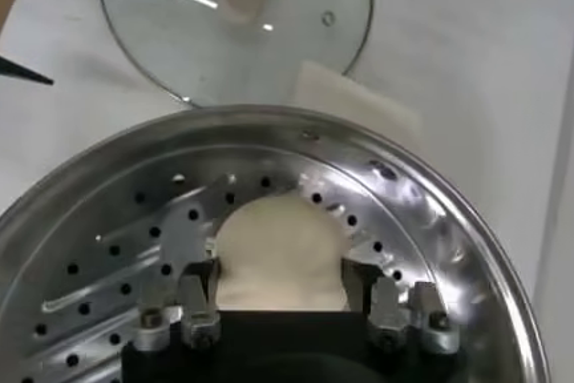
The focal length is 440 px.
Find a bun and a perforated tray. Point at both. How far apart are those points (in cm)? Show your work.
Bun: pixel (279, 253), depth ≈ 22.5 cm
Perforated tray: pixel (116, 286), depth ≈ 26.4 cm
Offset across the image ≈ 10.2 cm
Depth offset = 26.4 - 22.5 = 3.9 cm
Distance = √(offset across the image² + depth offset²) = √(10.2² + 3.9²) = 10.9 cm
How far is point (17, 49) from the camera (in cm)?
39.2
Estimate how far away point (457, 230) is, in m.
0.253
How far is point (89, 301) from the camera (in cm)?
26.2
